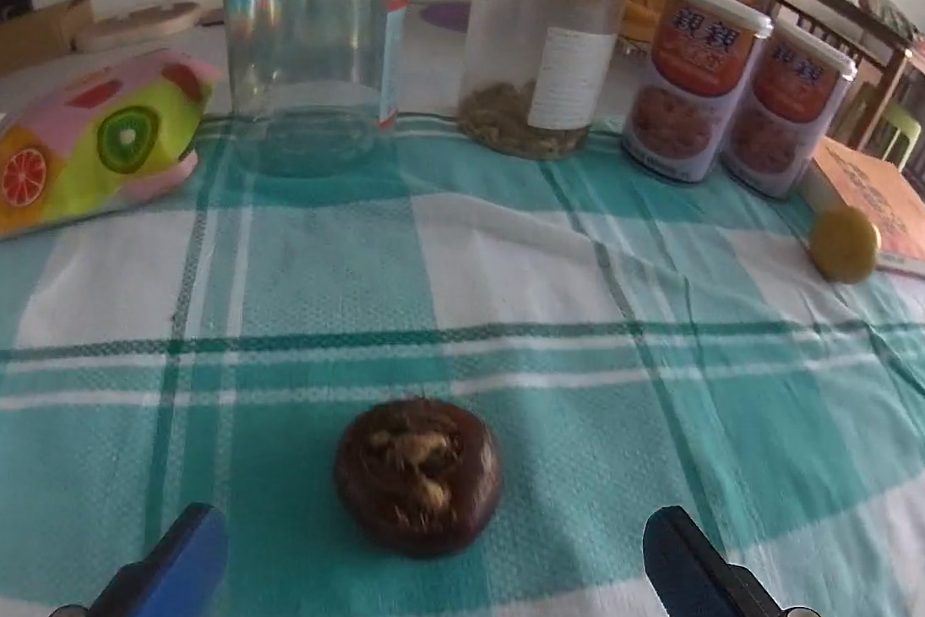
- Is the dark brown fruit seen at x=418, y=464 narrower than 3 cm or not?
(A) Yes
(B) No
- B
- In this photo, would you say the dark brown fruit seen at x=418, y=464 is down or up from the fruit-printed packet?
(A) up
(B) down
- B
- If you use the fruit-printed packet as a reference, is the dark brown fruit seen at x=418, y=464 on the left or the right in the photo?
(A) left
(B) right
- B
- would the dark brown fruit seen at x=418, y=464 travel farther from the camera or closer to it on its way to the fruit-printed packet?
(A) closer
(B) farther
- B
